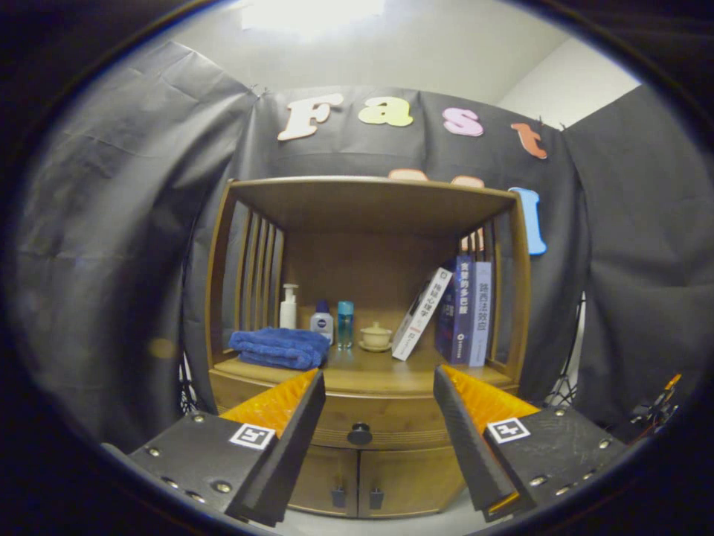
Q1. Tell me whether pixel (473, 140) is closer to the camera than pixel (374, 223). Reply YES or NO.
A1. NO.

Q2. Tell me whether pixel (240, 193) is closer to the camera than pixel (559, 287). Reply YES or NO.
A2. YES.

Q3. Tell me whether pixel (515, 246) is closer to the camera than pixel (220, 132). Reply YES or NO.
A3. YES.

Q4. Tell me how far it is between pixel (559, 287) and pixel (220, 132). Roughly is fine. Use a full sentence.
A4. The real-world distance between pixel (559, 287) and pixel (220, 132) is approximately 165 centimeters.

